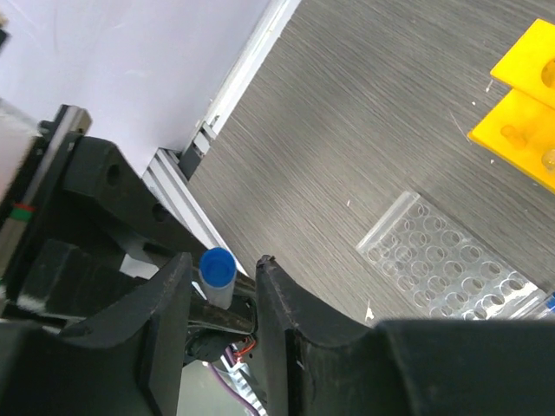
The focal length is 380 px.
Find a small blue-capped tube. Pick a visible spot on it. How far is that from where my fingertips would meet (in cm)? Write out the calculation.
Where the fingertips would meet: pixel (221, 258), depth ≈ 14.9 cm
Small blue-capped tube: pixel (216, 260), depth ≈ 13.2 cm
Ahead = object depth - fingertip depth = 13.2 - 14.9 = -1.7 cm
Right of the fingertips ≈ -0.1 cm
Down from the fingertips ≈ -0.1 cm
Total distance = sqrt(ahead^2 + right^2 + down^2) = sqrt((-1.7)^2 + (-0.1)^2 + (-0.1)^2) = 1.7 cm
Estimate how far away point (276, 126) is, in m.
0.485
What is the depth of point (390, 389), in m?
0.032
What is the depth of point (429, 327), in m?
0.033
